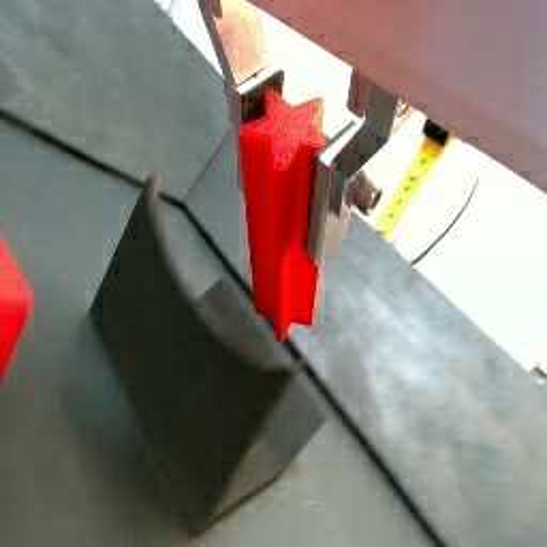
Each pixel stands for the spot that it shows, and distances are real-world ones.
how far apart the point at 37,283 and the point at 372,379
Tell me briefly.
About 31.1 cm apart.

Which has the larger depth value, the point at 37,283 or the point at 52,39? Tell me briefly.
Looks like the point at 52,39.

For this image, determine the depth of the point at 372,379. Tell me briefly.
Roughly 36.1 cm.

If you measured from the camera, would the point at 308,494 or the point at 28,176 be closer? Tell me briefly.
The point at 308,494 is closer to the camera.

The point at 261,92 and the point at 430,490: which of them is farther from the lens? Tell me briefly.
The farther one is the point at 430,490.

